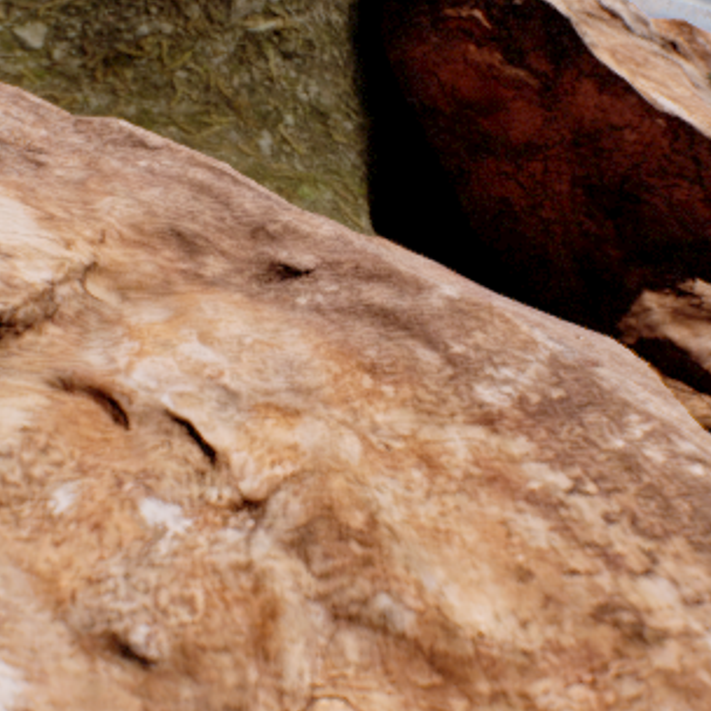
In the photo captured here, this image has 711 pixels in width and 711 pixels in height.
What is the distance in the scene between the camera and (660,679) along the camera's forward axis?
12.7 metres

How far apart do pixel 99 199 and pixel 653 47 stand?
1291 inches

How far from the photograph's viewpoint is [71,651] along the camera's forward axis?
1139 cm

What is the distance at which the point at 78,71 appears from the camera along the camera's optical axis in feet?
83.6

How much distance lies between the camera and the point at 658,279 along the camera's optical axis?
27.6 meters

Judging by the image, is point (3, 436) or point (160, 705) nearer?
point (160, 705)

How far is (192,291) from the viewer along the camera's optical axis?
1824 cm

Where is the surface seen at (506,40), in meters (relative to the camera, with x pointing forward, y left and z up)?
(30.01, -6.36, 13.33)

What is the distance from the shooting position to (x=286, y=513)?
45.9ft

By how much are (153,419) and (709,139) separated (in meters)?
23.5

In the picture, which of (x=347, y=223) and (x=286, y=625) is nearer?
(x=286, y=625)

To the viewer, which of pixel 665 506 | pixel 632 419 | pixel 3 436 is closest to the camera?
pixel 3 436

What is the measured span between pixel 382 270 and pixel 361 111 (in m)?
13.3

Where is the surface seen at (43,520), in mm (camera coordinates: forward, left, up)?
(12894, 5216, -2607)

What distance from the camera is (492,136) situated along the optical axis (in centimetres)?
3033

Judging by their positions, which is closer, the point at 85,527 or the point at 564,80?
the point at 85,527

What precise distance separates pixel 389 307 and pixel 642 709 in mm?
9307

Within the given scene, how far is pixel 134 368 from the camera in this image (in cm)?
1595

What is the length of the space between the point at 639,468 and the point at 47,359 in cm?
1209

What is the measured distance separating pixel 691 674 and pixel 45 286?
1394 centimetres

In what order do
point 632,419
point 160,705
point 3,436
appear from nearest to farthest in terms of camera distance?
point 160,705, point 3,436, point 632,419

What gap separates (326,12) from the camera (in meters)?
31.0

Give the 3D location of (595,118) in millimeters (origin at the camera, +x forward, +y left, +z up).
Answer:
(28039, -9163, 9222)
